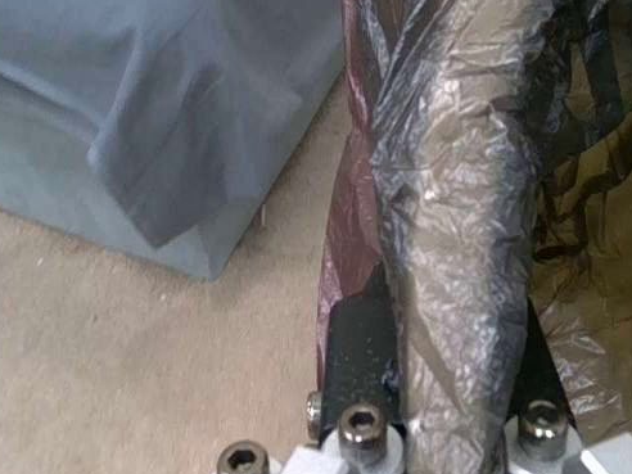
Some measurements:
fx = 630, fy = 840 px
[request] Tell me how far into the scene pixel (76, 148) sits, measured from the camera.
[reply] 0.631 m.
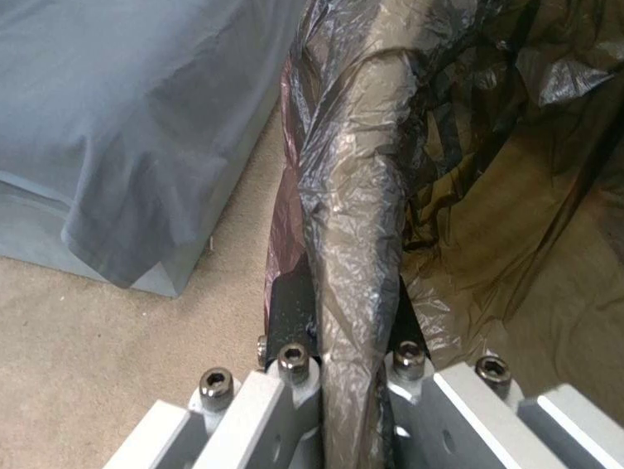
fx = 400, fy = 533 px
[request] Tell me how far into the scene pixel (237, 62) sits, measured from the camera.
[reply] 0.609 m.
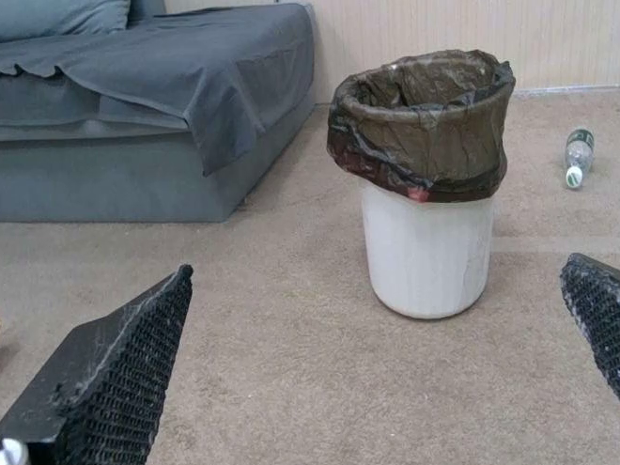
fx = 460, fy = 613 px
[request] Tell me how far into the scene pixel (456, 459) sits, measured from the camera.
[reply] 0.484 m.
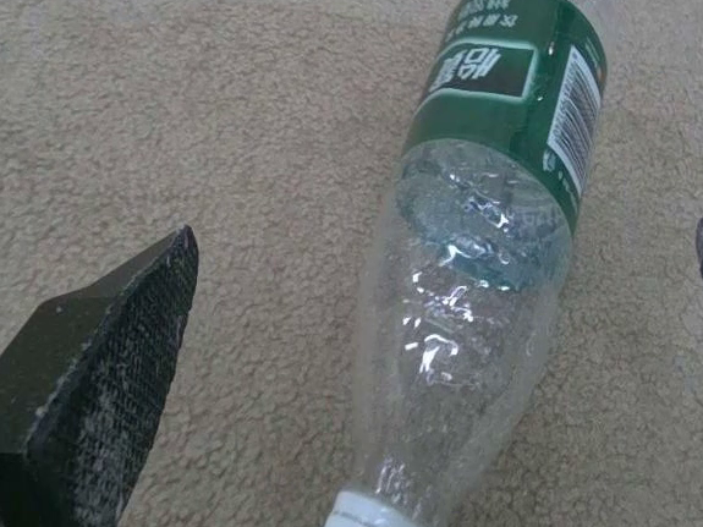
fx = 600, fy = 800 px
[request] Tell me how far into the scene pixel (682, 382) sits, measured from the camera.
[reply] 0.201 m.
